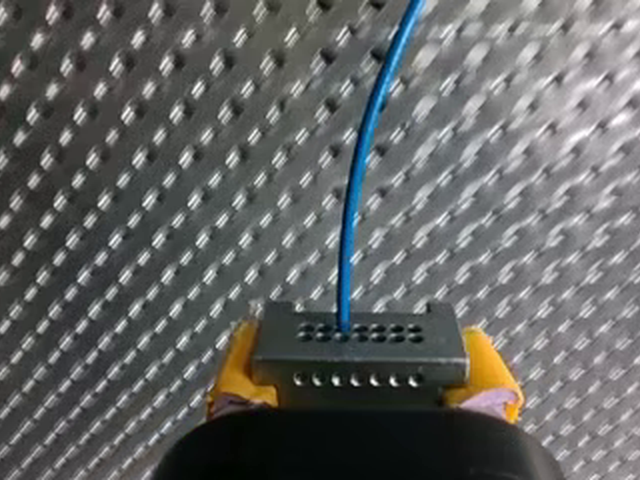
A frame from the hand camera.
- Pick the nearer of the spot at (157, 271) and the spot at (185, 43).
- the spot at (185, 43)
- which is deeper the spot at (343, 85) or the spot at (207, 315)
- the spot at (207, 315)
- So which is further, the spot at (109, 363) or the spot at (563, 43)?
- the spot at (109, 363)
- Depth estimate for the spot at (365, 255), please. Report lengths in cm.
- 28.0cm
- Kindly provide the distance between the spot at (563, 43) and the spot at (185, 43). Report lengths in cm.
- 14.6cm
